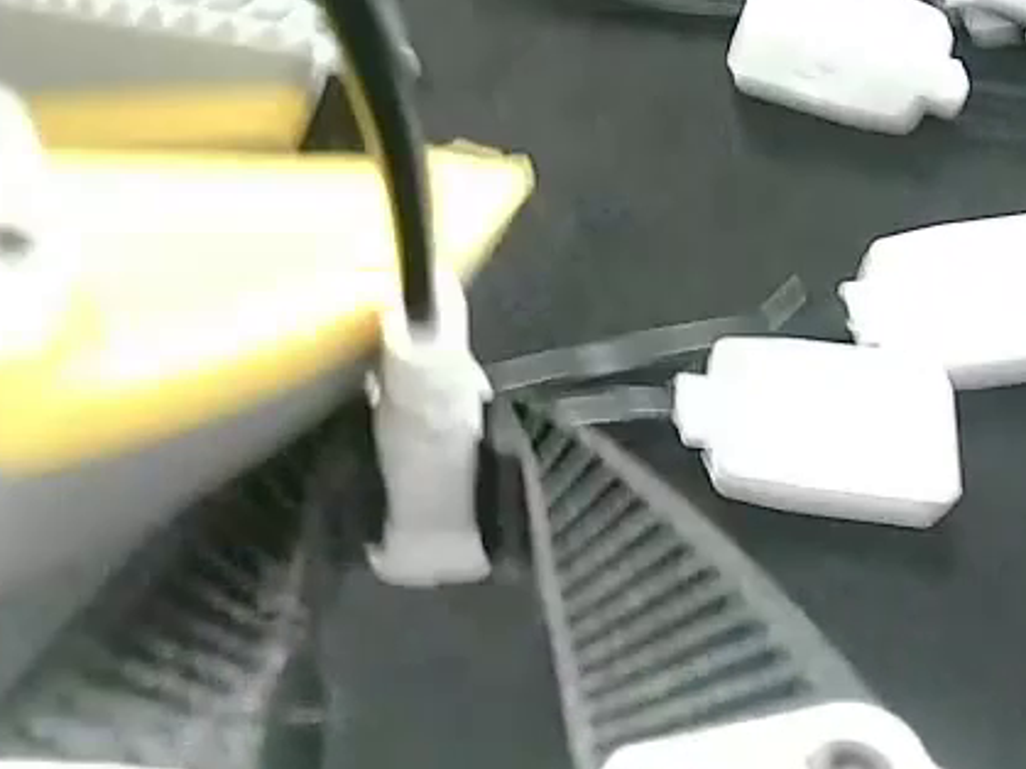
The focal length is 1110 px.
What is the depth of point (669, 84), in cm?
30.1
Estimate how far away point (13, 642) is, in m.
0.24
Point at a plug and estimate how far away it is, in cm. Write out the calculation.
Position in the image: (424, 417)
Edge pixels: (373, 426), (483, 426)
Size in the image = 483 − 373 = 110 px
Physical size ≈ 1.2 cm
Distance = focal length × physical size / size in the image = 1110 × 1.2 / 110 = 12.1 cm
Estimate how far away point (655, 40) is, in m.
0.31
